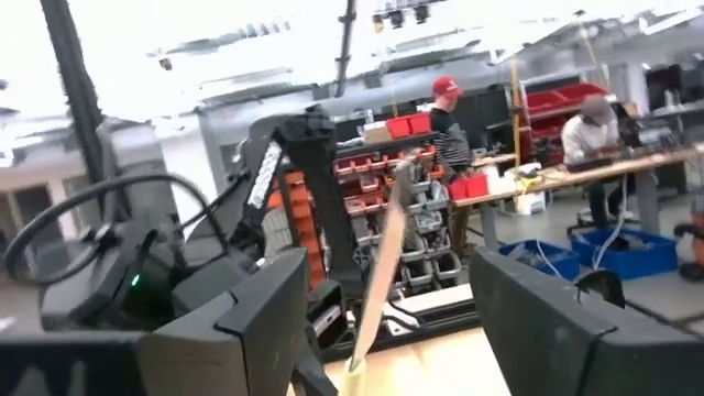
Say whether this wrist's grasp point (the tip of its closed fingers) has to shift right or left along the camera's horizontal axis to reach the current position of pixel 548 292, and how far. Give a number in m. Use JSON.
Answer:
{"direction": "right", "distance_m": 0.030}

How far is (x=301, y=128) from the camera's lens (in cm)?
48.9

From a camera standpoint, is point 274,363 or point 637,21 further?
point 637,21

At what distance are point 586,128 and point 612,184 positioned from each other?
564 millimetres

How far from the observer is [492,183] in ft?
7.298

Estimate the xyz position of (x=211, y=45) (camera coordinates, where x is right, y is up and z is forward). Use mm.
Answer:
(-1579, 1720, 3920)

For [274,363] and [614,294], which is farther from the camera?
[614,294]

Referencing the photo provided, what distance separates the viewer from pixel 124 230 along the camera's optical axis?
0.885ft

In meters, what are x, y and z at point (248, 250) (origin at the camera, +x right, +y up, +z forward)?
(-0.103, -0.049, 0.347)

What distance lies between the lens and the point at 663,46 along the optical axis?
4.227 m

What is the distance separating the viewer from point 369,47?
4.616m

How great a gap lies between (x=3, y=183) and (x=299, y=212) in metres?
4.142

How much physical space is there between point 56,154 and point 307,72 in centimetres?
324.9

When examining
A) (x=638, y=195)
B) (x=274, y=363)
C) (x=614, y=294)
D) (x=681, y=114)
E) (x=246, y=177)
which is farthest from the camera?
(x=681, y=114)

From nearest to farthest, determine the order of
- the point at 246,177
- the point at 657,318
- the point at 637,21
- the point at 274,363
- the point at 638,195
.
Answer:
the point at 274,363 → the point at 246,177 → the point at 657,318 → the point at 638,195 → the point at 637,21

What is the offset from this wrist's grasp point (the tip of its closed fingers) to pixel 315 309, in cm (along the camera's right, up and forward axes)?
(-4.3, -7.3, 18.7)

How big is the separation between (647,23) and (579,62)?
31.50 inches

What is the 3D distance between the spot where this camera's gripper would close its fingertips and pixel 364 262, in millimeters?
495

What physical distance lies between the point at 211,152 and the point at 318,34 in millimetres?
2087

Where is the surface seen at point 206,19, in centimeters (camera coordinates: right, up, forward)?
(-150.4, 184.7, 359.0)

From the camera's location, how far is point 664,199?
333.7cm

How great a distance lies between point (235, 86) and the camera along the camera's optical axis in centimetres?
466.7

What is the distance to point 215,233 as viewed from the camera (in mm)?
339

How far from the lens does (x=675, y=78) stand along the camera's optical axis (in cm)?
360.9

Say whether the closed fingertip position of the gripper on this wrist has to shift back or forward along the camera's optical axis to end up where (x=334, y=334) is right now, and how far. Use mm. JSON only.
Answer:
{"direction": "forward", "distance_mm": 214}

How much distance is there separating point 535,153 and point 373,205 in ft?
4.851

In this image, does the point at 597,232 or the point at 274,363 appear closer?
the point at 274,363
